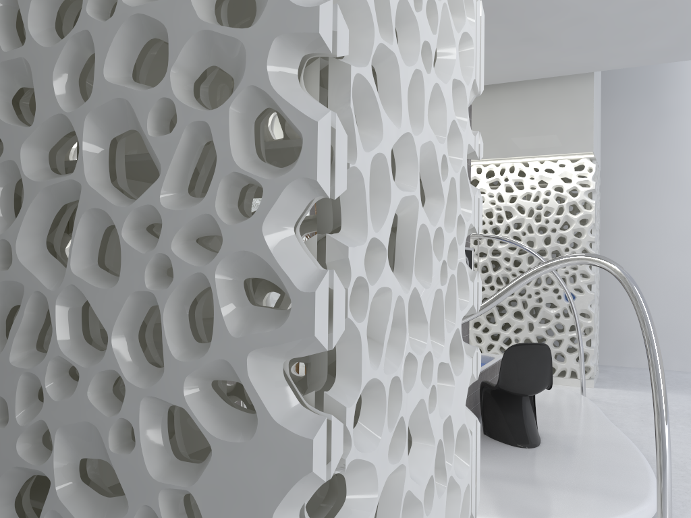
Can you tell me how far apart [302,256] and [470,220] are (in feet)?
3.41

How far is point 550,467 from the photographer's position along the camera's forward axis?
4.30 metres

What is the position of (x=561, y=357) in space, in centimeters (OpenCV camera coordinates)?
(372, 169, 1033)

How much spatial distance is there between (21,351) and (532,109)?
7746 mm

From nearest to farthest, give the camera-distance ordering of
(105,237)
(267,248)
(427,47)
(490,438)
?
(267,248)
(105,237)
(427,47)
(490,438)

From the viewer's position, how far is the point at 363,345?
4.04 ft

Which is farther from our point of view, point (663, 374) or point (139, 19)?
point (663, 374)

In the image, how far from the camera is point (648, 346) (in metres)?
2.69

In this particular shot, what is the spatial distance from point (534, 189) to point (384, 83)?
810cm

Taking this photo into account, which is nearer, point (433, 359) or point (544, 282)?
point (433, 359)

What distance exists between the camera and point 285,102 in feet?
3.56

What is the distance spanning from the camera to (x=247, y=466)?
1.10m

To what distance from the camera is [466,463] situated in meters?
2.03

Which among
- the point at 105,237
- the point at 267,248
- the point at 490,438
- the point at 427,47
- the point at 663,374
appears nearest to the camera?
the point at 267,248

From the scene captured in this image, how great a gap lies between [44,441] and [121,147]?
773 mm

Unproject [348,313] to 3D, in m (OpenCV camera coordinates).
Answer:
(0.01, 0.11, 1.17)

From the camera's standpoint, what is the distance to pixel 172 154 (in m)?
1.20

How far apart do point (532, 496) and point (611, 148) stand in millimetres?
7868

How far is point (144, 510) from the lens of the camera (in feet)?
4.03

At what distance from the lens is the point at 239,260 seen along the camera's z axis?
44.9 inches

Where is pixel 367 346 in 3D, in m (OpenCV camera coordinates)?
(0.05, 0.18, 1.25)

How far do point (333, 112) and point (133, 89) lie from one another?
45cm

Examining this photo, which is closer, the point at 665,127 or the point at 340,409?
the point at 340,409
